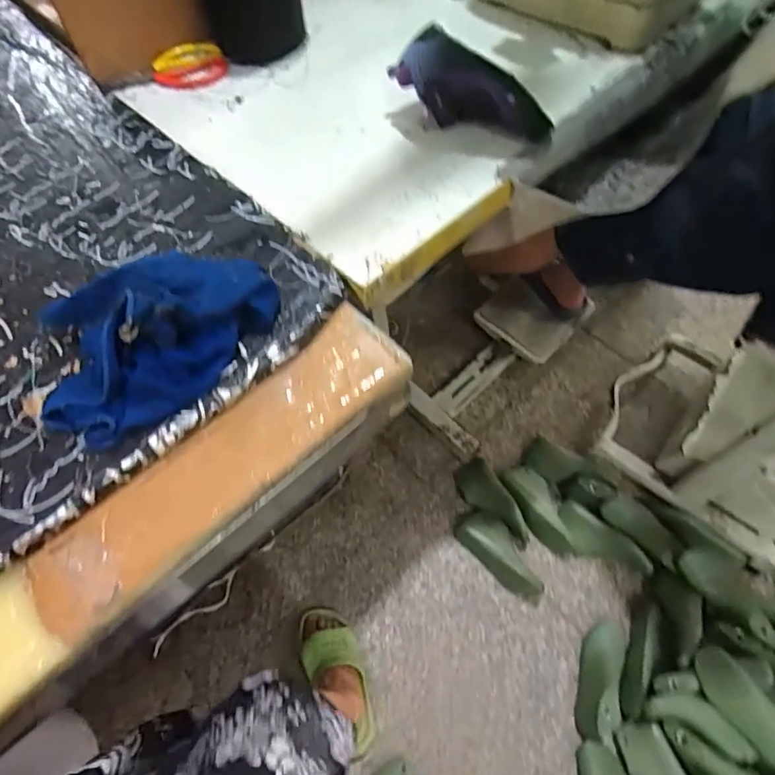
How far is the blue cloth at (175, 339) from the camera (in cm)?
43.0
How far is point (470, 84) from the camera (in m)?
0.547
